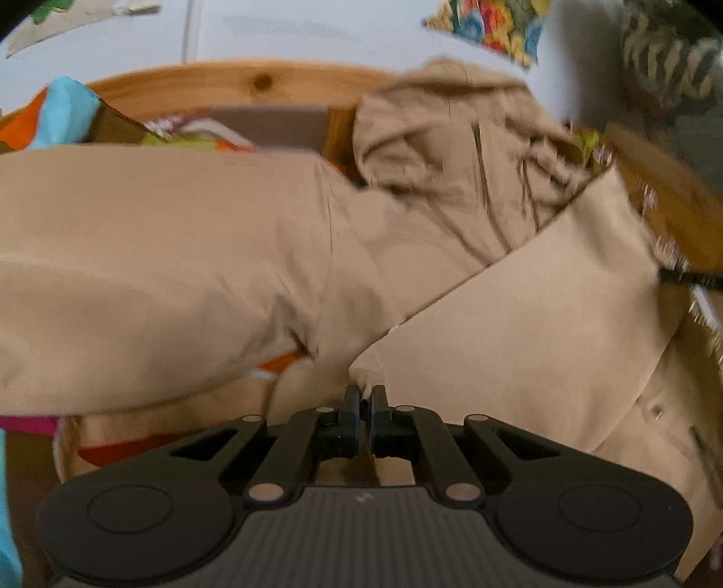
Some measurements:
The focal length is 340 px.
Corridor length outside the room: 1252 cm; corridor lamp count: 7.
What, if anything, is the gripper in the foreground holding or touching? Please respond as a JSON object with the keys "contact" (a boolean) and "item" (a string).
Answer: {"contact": true, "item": "beige fabric"}
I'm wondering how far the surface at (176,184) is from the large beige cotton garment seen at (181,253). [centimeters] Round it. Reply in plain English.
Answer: The direct distance between the large beige cotton garment seen at (181,253) and the surface at (176,184) works out to 6 cm.
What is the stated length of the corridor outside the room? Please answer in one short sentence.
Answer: The stated length of the corridor is 1252 cm.
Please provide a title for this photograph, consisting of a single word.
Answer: Laundry
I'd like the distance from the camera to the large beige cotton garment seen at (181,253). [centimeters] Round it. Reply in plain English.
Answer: The range from the camera to the large beige cotton garment seen at (181,253) is 19 cm.
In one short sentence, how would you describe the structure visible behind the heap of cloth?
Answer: A wooden rail stands behind the cloth, with a pale wall beyond it.
